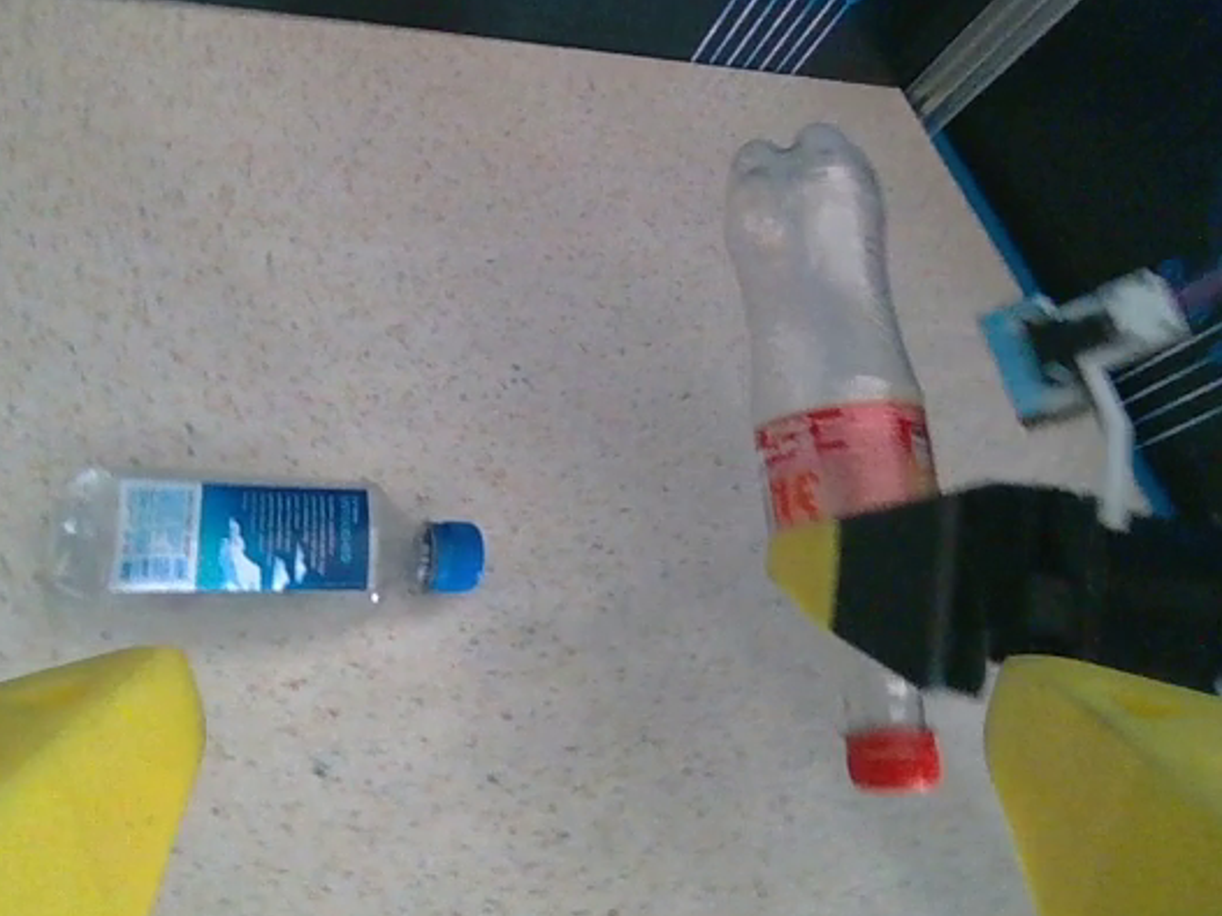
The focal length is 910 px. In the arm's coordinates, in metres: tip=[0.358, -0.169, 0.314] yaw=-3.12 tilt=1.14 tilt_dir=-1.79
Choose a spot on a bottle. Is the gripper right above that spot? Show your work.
Bottle: at (137, 532)
Going straight down, the gripper lands at: (202, 897)
Offset right in the image ≈ -0.054 m
Offset up in the image ≈ 0.106 m
Image right, in the arm's axes = (cos(yaw), sin(yaw)) = (cos(-3.12), sin(-3.12)) = (-1.000, -0.022)
Image up, in the arm's axes = (-sin(yaw), cos(yaw)) = (0.022, -1.000)
Move = offset right × image right + offset up × image up = -0.054 × (-1.000, -0.022) + 0.106 × (0.022, -1.000) = (0.056, -0.105) m
Goal = tip + move = (0.358, -0.169) + (0.056, -0.105) = (0.414, -0.274) m
Length of the move = √(0.056² + (-0.105)²) = 0.119 m
Lined up (within 0.02 m)? 0.119 ≥ 0.02, so no
